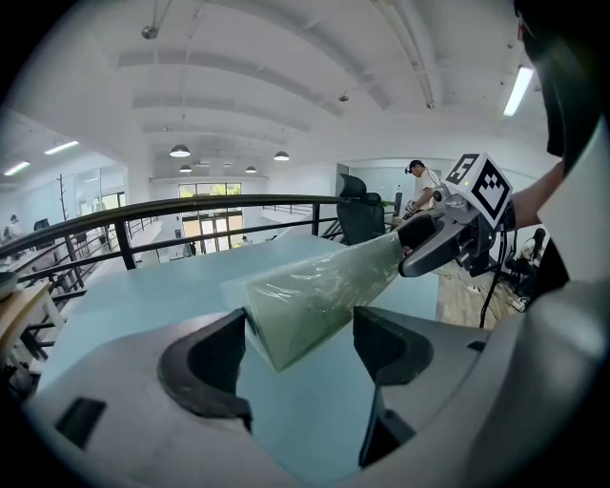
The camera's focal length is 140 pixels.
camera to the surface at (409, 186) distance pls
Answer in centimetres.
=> 430.7 centimetres.
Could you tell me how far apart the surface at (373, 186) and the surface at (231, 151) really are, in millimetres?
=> 6234 millimetres.
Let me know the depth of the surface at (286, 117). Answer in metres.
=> 3.974 metres.
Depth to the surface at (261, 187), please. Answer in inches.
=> 276.0 inches.
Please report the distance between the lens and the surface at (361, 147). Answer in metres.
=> 3.652 metres.
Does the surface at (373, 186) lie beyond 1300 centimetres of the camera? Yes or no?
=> No.
